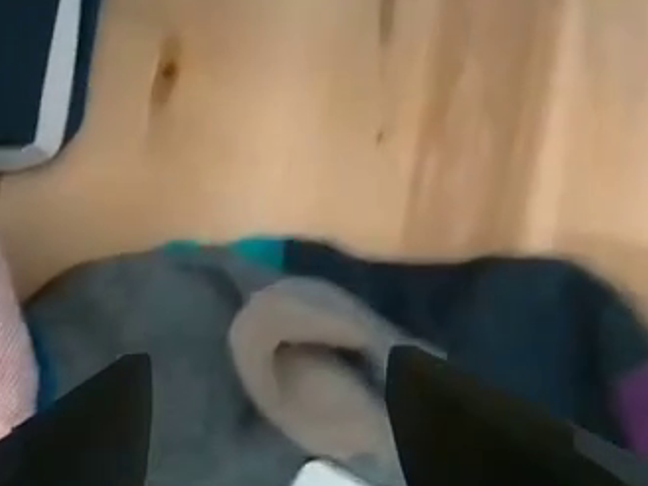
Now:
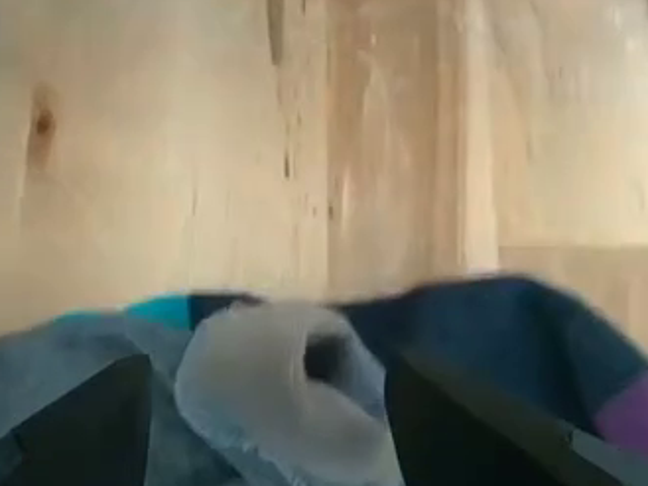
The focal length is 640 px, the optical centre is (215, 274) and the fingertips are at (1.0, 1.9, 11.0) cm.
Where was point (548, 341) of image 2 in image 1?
[582, 321]
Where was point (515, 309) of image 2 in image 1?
[559, 290]
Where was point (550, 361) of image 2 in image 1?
[580, 337]
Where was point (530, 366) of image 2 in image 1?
[563, 338]
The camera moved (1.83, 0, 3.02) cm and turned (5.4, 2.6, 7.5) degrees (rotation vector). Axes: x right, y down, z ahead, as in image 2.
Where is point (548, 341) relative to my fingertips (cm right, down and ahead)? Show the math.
Same point in image 1: (582, 321)
Lens distortion: small
Without the rotation = (582, 321) rotated by (-5.4, -2.6, -7.5) degrees = (554, 334)
Shift in y = 334 − 341 = -7 px, too small to triangulate
Depth by eye ≈ 15.0 cm
Right of the camera = (x − centre x) × depth / focal length = (548 − 215) × 15.0 / 640 = 7.8 cm
Down from the camera = (y − centre y) × depth / focal length = (341 − 274) × 15.0 / 640 = 1.6 cm
Offset = (right, down, depth) − fingertips = (7.8, 1.6, 15.0) − (1.0, 1.9, 11.0) = (6.8, -0.3, 4.0) cm
Between the fingers? no
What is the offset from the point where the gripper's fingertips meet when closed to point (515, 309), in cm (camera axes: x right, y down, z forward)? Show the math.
Same point in image 1: (559, 290)
Lens distortion: small, but the shift is too small to rely on once the turn is undone
Depth by eye ≈ 15.5 cm
Right of the camera = (x − centre x) × depth / focal length = (515 − 215) × 15.5 / 640 = 7.3 cm
Down from the camera = (y − centre y) × depth / focal length = (309 − 274) × 15.5 / 640 = 0.8 cm
Offset = (right, down, depth) − fingertips = (7.3, 0.8, 15.5) − (1.0, 1.9, 11.0) = (6.3, -1.1, 4.5) cm
Between the fingers? no
